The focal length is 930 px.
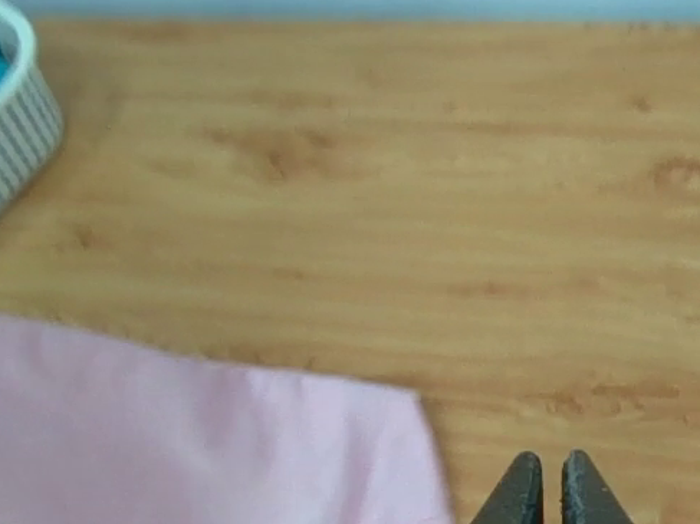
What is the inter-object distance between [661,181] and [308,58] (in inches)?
12.92

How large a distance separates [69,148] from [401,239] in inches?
12.52

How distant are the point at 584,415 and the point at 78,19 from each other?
24.76 inches

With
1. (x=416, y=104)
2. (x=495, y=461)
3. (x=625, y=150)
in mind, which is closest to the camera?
(x=495, y=461)

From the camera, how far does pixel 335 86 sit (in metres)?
0.79

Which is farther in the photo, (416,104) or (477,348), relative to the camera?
(416,104)

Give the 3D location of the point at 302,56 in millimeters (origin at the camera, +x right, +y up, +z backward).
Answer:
(-33, 170, -822)

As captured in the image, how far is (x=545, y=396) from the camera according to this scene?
0.57m

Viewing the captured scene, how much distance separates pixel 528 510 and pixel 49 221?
28.96 inches

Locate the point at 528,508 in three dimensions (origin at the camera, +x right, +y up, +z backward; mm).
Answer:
(22, -31, -111)

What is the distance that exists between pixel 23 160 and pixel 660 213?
1.656 ft

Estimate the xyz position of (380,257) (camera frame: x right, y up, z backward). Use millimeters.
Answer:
(24, 2, -676)

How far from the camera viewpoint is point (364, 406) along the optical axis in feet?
1.91

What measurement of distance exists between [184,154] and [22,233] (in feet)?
0.45

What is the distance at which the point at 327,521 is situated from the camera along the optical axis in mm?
541

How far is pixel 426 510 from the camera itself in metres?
0.53

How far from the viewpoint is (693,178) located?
62.6 cm

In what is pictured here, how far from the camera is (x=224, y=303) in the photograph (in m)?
0.70

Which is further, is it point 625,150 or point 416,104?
point 416,104

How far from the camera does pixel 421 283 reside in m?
0.65

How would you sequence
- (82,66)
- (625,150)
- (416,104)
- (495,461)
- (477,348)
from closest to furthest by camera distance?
(495,461) → (477,348) → (625,150) → (416,104) → (82,66)

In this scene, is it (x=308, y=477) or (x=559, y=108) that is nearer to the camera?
(x=308, y=477)

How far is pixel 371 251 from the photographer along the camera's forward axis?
2.231 feet
